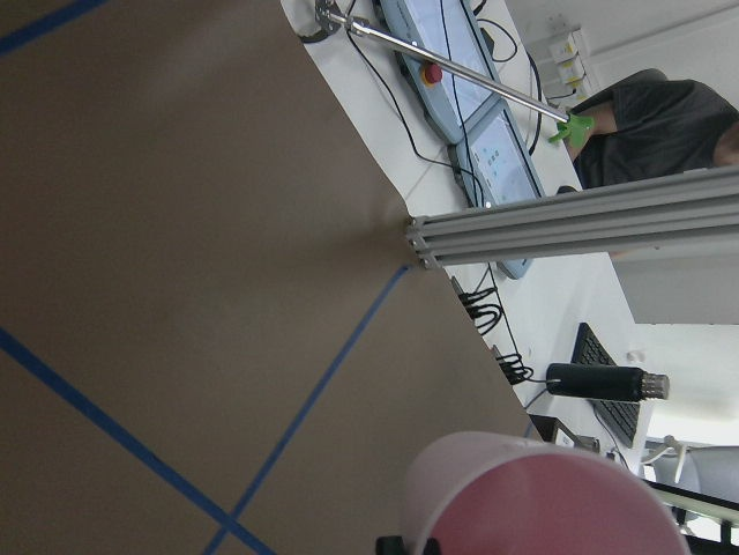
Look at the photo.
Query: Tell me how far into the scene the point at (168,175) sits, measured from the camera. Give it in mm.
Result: 451 mm
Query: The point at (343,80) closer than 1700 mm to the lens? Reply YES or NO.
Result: YES
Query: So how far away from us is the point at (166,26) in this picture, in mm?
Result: 458 mm
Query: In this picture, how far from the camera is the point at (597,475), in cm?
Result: 20.9 cm
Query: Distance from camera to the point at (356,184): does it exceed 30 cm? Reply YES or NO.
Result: YES
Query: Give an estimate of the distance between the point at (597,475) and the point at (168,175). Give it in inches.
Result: 15.3 in
